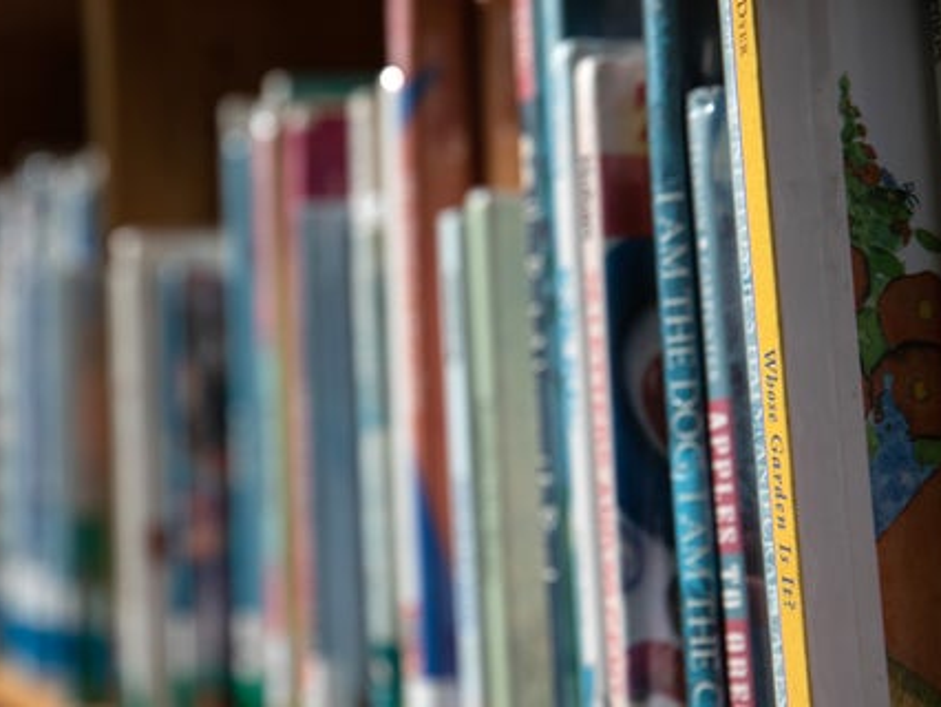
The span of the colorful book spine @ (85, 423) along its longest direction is 28 centimeters.
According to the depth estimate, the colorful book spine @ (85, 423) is 128 centimeters from the camera.
